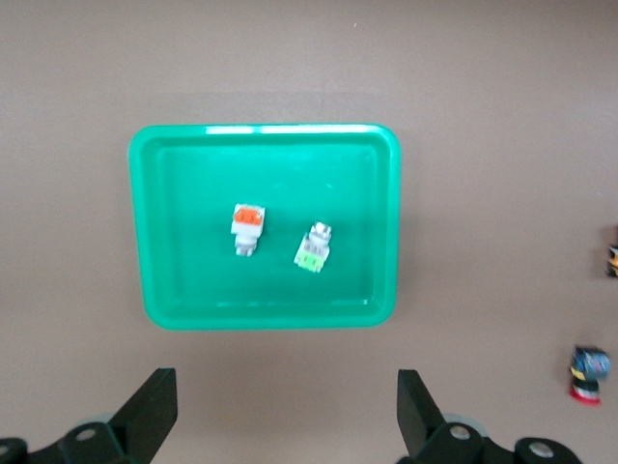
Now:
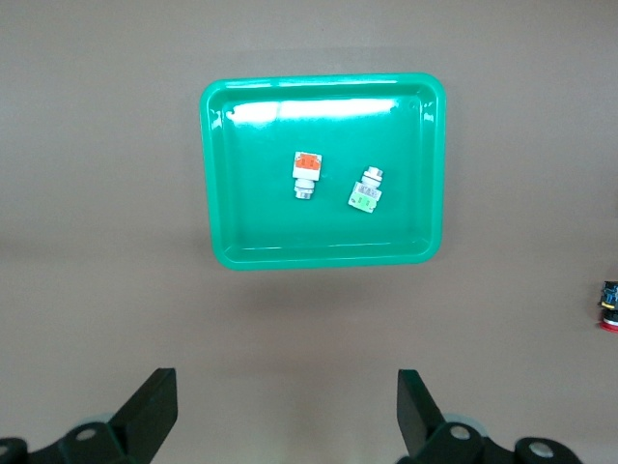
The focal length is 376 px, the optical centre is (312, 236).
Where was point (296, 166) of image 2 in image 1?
[236, 221]
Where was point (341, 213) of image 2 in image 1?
[286, 271]
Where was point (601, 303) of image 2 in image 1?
[570, 368]
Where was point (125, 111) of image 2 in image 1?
[47, 155]
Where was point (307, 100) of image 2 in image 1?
[250, 148]
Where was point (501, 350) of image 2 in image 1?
[463, 417]
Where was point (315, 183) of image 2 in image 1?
[257, 239]
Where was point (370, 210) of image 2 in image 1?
[317, 270]
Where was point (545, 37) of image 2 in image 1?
[508, 88]
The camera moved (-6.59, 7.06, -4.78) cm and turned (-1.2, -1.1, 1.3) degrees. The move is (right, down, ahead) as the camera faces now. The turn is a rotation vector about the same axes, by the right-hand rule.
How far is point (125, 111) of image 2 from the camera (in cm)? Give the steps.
In image 1: (47, 155)
Lens distortion: small
Without the rotation = (47, 155) rotated by (1.2, 1.1, -1.3) degrees = (55, 154)
Shift in x = 55 - 125 = -70 px
Pixels from centre = 55 - 312 = -257 px
Depth = (focal length · move right - pixels from centre · move ahead) / shift = (376 · (-6.59) - (-257) · (-4.78)) / (-70) = (-2477.84 - 1228.46) / (-70) = -3706.3 / (-70) = 52.9 cm
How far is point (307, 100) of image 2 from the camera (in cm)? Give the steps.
In image 1: (250, 148)
Lens distortion: small
Without the rotation = (250, 148) rotated by (1.2, 1.1, -1.3) degrees = (255, 141)
Shift in x = 255 - 307 = -52 px
Pixels from centre = 255 - 312 = -57 px
Depth = (focal length · move right - pixels from centre · move ahead) / shift = (376 · (-6.59) - (-57) · (-4.78)) / (-52) = (-2477.84 - 272.46) / (-52) = -2750.3 / (-52) = 52.9 cm
